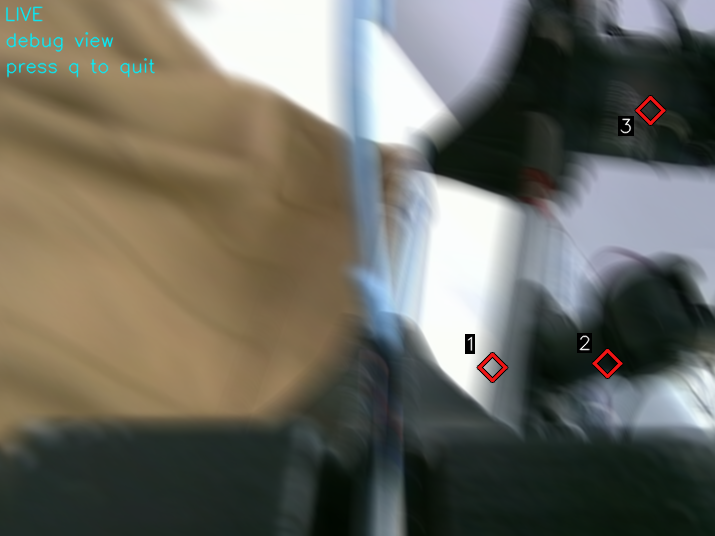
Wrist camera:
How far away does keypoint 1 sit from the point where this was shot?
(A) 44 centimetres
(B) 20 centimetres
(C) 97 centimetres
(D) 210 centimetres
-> (A)
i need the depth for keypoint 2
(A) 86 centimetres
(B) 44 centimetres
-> (B)
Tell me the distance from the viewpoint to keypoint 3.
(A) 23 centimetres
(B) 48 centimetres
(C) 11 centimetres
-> (A)
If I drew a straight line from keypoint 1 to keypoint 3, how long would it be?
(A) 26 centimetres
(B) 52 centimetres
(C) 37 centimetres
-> (A)
